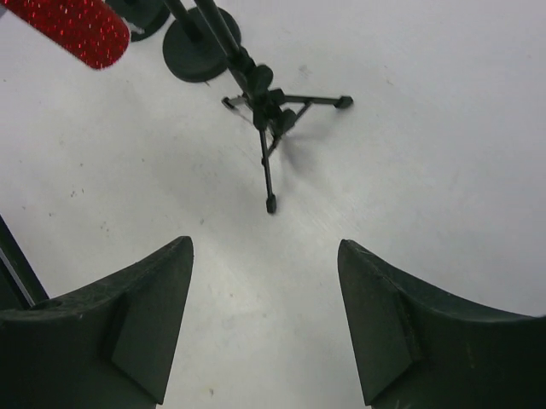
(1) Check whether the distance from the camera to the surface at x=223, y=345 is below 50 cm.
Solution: Yes.
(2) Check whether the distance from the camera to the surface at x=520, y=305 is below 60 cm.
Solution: Yes.
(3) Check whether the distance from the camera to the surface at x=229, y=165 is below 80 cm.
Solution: Yes.
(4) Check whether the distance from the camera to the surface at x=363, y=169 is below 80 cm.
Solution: Yes.
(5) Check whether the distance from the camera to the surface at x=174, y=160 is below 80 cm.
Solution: Yes.
